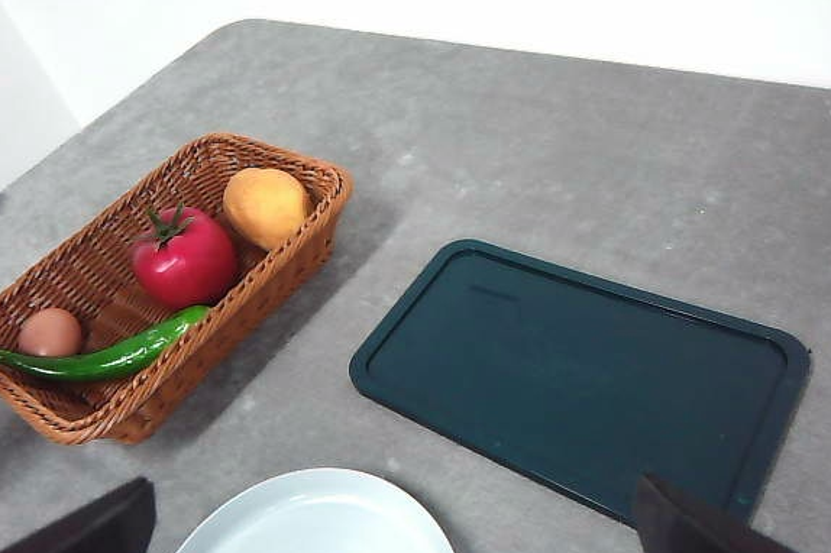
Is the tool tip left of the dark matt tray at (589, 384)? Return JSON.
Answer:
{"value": true}
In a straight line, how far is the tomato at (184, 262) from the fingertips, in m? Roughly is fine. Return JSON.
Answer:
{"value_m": 0.40}
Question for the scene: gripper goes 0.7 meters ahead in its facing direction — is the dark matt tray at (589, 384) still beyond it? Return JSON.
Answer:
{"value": false}
